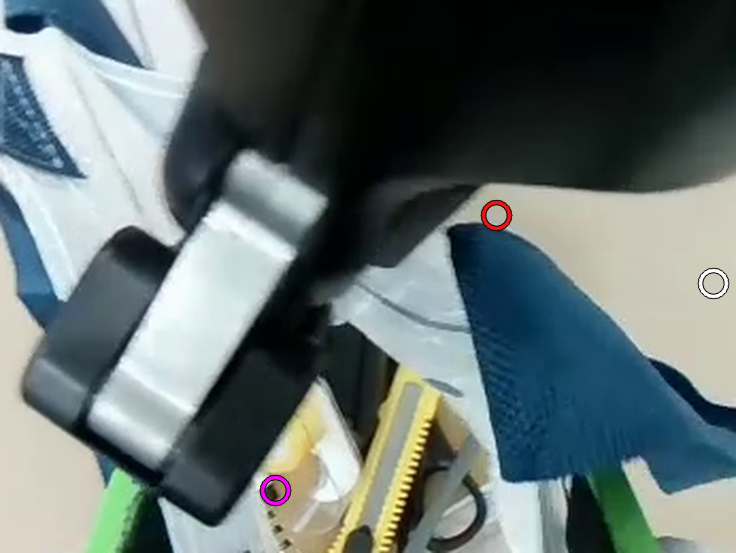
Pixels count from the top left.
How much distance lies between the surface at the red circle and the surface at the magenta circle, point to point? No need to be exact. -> ~19 cm
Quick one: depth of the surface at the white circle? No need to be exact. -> ~42 cm
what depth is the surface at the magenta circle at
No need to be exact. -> ~37 cm
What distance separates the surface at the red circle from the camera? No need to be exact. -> ~41 cm
